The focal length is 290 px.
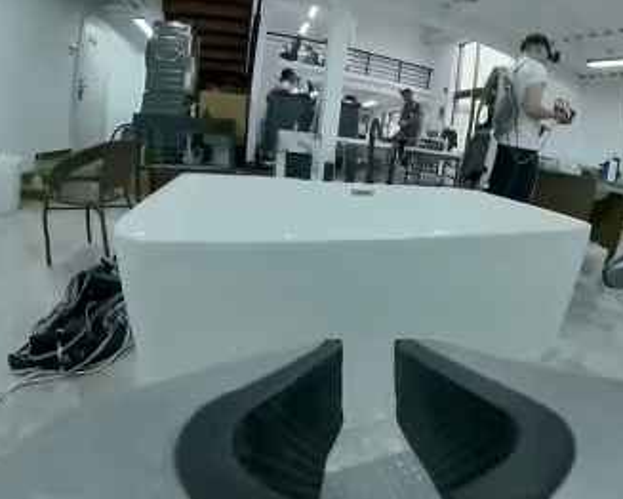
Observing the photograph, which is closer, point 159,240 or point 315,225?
point 159,240

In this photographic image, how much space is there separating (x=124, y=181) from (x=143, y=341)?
1.23 meters

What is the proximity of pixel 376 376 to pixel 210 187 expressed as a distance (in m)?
0.72

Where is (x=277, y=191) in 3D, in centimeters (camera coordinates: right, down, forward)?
(-11.2, -18.2, 90.5)

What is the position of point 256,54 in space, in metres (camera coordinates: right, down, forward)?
(-0.764, -2.349, 3.041)

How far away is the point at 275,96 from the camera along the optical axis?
3123 millimetres

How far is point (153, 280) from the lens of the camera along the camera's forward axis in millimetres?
475

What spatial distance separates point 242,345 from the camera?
56.6 centimetres

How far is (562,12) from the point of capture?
188.1 cm

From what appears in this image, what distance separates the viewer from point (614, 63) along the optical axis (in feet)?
6.72

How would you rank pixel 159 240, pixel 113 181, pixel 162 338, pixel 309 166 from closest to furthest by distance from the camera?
pixel 159 240, pixel 162 338, pixel 113 181, pixel 309 166

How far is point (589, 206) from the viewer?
4.079ft

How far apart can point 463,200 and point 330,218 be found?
69.0 centimetres

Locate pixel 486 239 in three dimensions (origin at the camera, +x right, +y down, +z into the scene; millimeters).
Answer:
(421, -14, 615)

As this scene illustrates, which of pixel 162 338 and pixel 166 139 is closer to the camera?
pixel 162 338

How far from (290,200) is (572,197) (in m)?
1.81

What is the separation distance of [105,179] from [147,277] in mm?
1156

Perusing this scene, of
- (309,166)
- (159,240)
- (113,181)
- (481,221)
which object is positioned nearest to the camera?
(159,240)

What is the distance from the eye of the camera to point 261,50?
3.04m

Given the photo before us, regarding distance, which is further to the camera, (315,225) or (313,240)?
(315,225)

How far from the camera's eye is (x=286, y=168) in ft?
9.32

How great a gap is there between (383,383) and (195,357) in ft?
1.51

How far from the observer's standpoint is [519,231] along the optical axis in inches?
25.28
